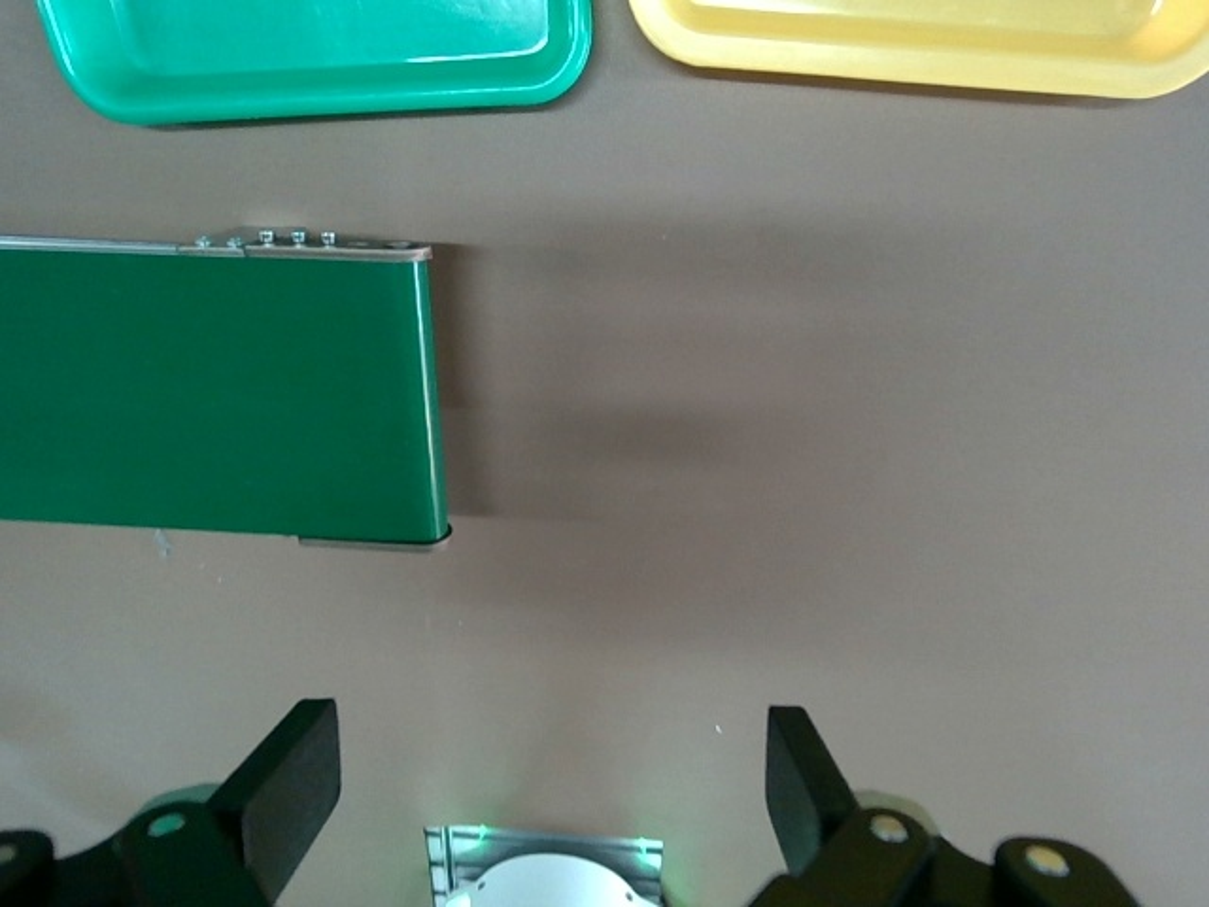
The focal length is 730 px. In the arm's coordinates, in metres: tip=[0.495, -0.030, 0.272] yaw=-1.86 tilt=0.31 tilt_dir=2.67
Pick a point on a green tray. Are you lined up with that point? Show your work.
Green tray: at (144, 61)
Spot straight below the gripper: (613, 361)
Gap right in the image: about -0.234 m
Gap up in the image: about 0.155 m
Image right, in the arm's axes = (cos(yaw), sin(yaw)) = (cos(-1.86), sin(-1.86)) = (-0.285, -0.958)
Image up, in the arm's axes = (-sin(yaw), cos(yaw)) = (0.958, -0.285)
Move = gap right * image right + gap up * image up = -0.234 * (-0.285, -0.958) + 0.155 * (0.958, -0.285) = (0.215, 0.180) m
Target = tip + move = (0.495, -0.030) + (0.215, 0.180) = (0.710, 0.150) m
Length of the move = sqrt(0.215^2 + 0.180^2) = 0.280 m
Lined up (within 0.02 m)? 0.280 >= 0.02, so no
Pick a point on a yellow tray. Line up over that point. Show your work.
Yellow tray: at (1109, 48)
Spot straight below the gripper: (613, 361)
Gap right in the image: about 0.226 m
Gap up in the image: about 0.154 m
Image right, in the arm's axes = (cos(yaw), sin(yaw)) = (cos(-1.86), sin(-1.86)) = (-0.285, -0.958)
Image up, in the arm's axes = (-sin(yaw), cos(yaw)) = (0.958, -0.285)
Move = gap right * image right + gap up * image up = 0.226 * (-0.285, -0.958) + 0.154 * (0.958, -0.285) = (0.083, -0.260) m
Target = tip + move = (0.495, -0.030) + (0.083, -0.260) = (0.578, -0.290) m
Length of the move = sqrt(0.083^2 + (-0.260)^2) = 0.273 m
Already lined up (within 0.02 m)? 0.273 >= 0.02, so no
